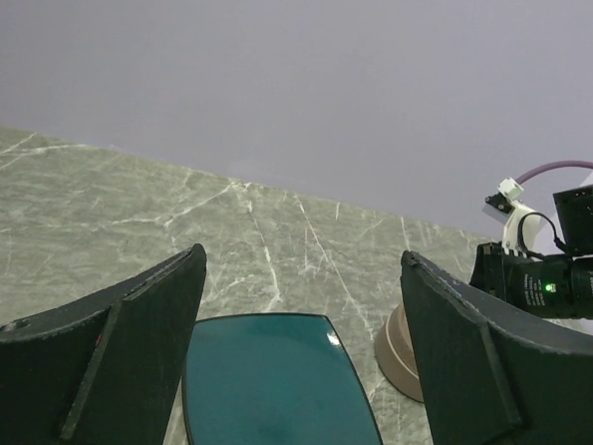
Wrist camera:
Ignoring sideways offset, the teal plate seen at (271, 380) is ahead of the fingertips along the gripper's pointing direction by 1.4 inches.
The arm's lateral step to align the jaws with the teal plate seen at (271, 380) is 1.6 inches to the left.
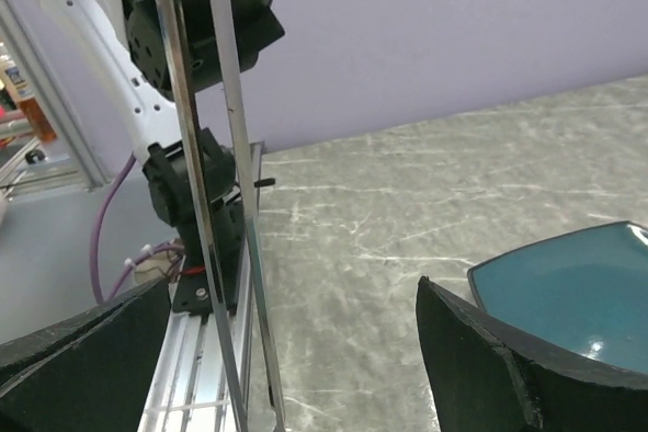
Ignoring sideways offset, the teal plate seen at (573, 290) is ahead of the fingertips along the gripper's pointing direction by 4.6 inches.
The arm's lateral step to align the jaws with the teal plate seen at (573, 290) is 9.1 inches to the right.
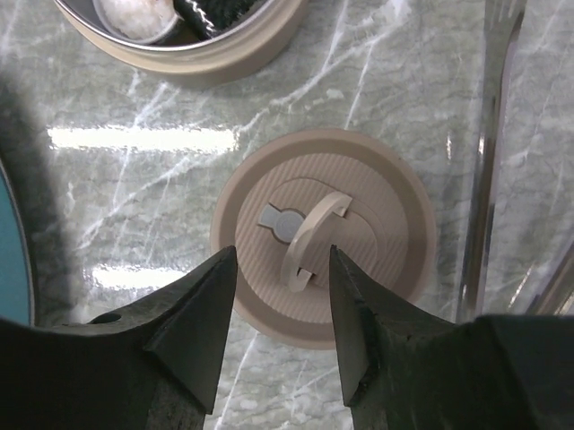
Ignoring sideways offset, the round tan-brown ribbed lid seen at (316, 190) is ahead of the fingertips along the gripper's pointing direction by 1.6 inches.
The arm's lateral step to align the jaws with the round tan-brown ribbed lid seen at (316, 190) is 0.6 inches to the right.
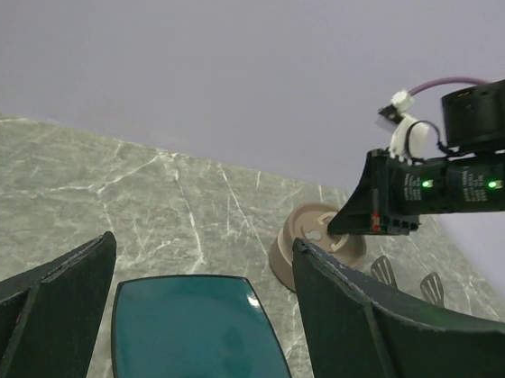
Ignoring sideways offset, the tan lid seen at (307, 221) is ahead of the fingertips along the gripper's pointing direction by 8.6 inches.
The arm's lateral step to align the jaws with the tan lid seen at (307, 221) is 5.2 inches to the right.
